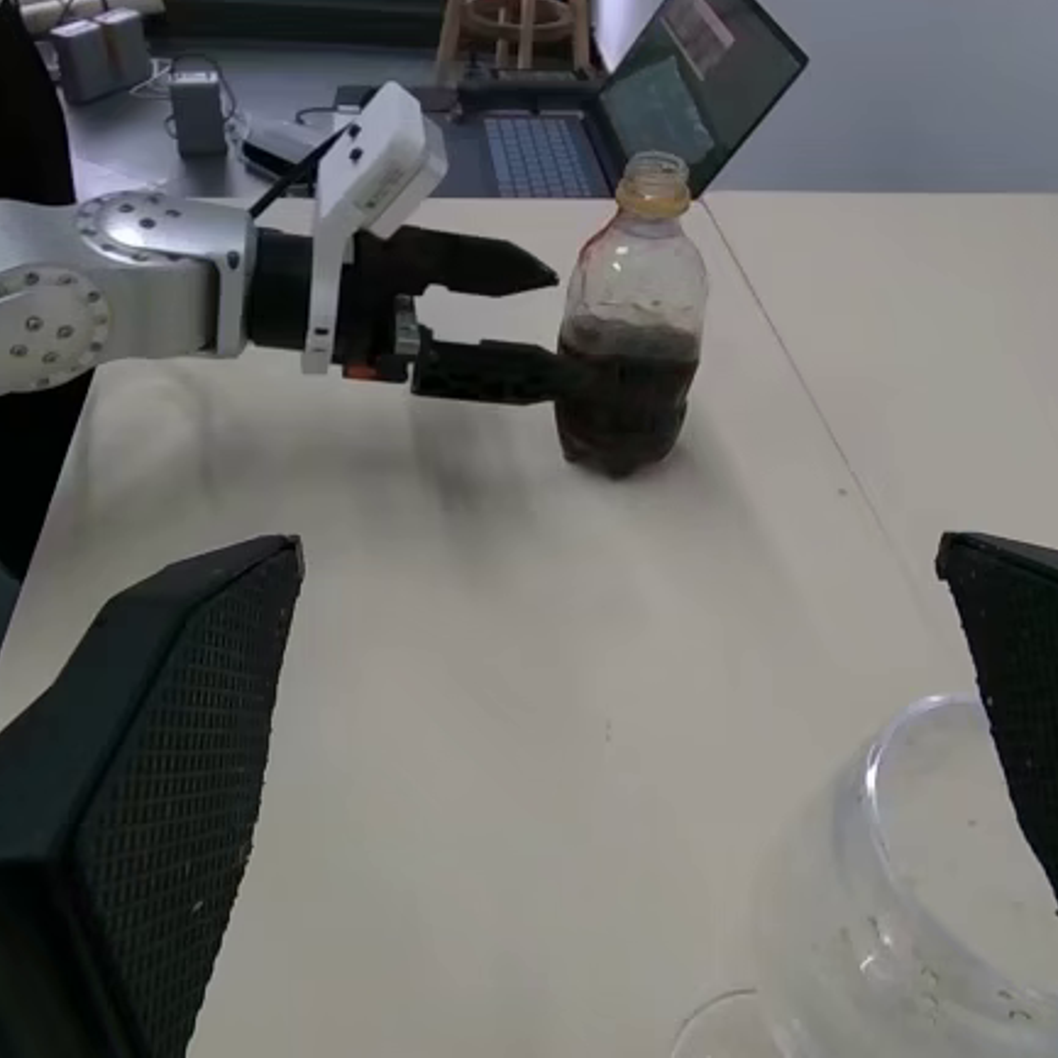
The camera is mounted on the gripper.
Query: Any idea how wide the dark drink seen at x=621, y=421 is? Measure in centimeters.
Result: 5.9
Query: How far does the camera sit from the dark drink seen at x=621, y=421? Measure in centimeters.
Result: 44.9
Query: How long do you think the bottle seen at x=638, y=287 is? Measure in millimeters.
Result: 150
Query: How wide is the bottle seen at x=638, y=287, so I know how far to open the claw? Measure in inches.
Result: 2.4
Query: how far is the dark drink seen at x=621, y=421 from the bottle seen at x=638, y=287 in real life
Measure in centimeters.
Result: 6.6
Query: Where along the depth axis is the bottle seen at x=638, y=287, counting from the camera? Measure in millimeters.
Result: 414
